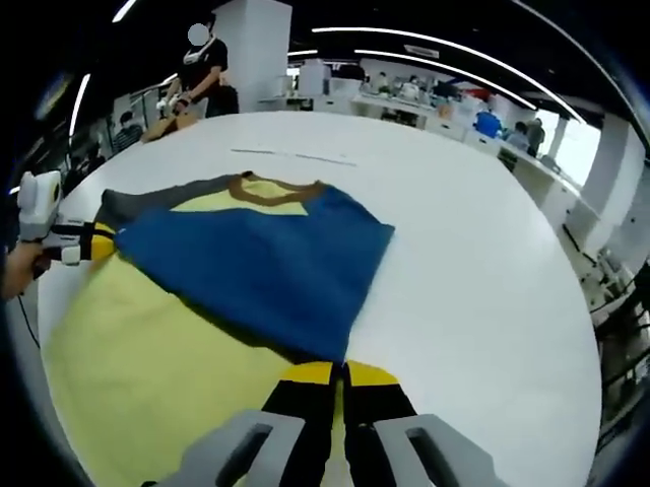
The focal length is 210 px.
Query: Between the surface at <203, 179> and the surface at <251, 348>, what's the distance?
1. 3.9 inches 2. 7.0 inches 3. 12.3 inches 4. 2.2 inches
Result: 3
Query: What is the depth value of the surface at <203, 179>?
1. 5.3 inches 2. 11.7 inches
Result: 2
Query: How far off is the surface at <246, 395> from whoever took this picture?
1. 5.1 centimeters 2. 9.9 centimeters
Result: 2
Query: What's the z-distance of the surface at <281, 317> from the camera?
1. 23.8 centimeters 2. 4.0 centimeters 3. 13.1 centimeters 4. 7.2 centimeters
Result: 3
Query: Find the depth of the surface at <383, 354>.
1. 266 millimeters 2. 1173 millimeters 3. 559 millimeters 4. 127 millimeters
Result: 4
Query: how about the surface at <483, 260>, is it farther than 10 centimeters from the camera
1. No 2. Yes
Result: 2
